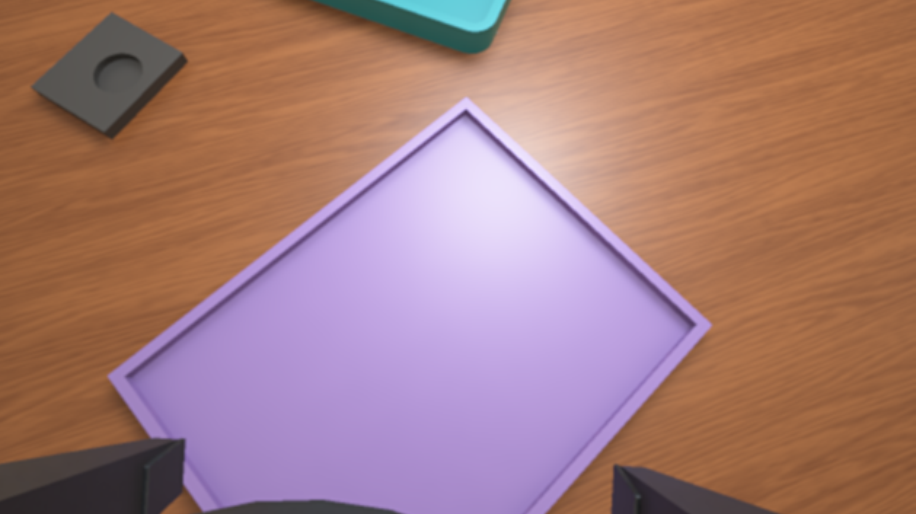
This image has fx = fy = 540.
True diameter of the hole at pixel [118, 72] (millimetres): 31
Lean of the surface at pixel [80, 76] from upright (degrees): 90
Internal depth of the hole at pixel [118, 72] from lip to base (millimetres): 6
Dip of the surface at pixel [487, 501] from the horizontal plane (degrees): 0
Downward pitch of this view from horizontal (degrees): 72
